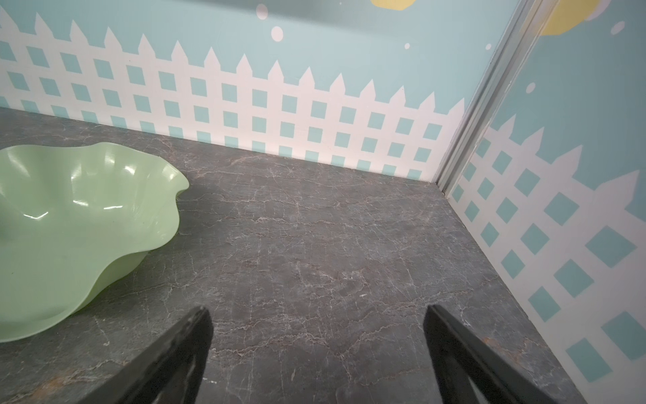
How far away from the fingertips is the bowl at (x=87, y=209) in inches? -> 12.8
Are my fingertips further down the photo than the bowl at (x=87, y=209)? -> yes
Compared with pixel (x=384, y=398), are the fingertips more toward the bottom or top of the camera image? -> top
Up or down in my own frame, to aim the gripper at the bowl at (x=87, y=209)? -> down
